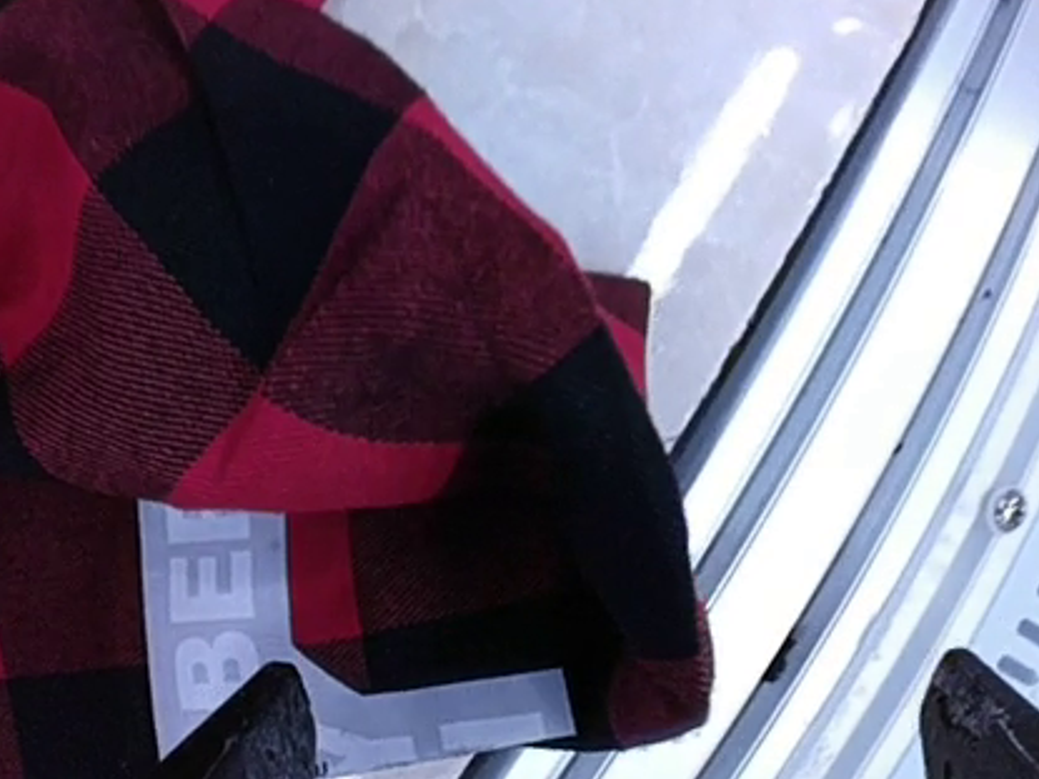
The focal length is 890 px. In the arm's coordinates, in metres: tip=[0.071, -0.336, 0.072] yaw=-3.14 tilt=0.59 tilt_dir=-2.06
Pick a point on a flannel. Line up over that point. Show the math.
Flannel: at (148, 241)
Going straight down, the gripper lands at: (541, 611)
Error right in the picture ≈ -0.055 m
Error up in the picture ≈ 0.056 m
Picture right, in the arm's axes = (cos(yaw), sin(yaw)) = (cos(-3.14), sin(-3.14)) = (-1.000, -0.002)
Picture up, in the arm's axes = (-sin(yaw), cos(yaw)) = (0.002, -1.000)
Move = error right * picture right + error up * picture up = -0.055 * (-1.000, -0.002) + 0.056 * (0.002, -1.000) = (0.055, -0.056) m
Target = tip + move = (0.071, -0.336) + (0.055, -0.056) = (0.126, -0.392) m
Distance to move = sqrt(0.055^2 + (-0.056)^2) = 0.078 m
Already lined up (within 0.02 m)? 0.078 >= 0.02, so no
